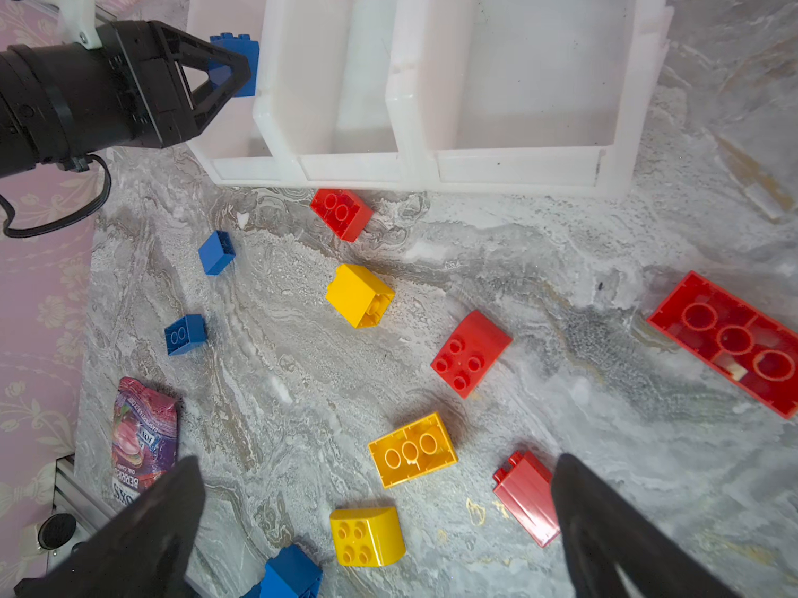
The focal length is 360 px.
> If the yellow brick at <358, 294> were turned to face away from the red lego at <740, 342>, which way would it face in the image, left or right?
left
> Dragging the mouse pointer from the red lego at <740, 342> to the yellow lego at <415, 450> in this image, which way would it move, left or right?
left
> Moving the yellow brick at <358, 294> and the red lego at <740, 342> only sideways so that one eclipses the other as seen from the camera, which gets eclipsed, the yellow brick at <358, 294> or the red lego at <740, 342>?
the yellow brick
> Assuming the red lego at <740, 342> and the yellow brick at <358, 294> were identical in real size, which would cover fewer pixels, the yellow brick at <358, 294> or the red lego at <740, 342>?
the yellow brick
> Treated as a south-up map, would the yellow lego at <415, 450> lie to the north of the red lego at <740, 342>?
yes
